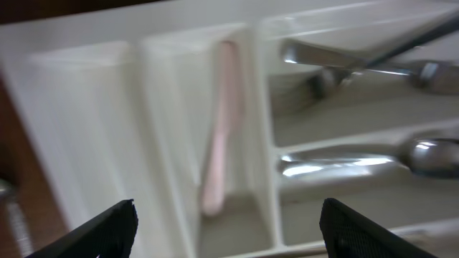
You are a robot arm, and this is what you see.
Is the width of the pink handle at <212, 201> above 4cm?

Nope

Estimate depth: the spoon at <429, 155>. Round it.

Approximately 23cm

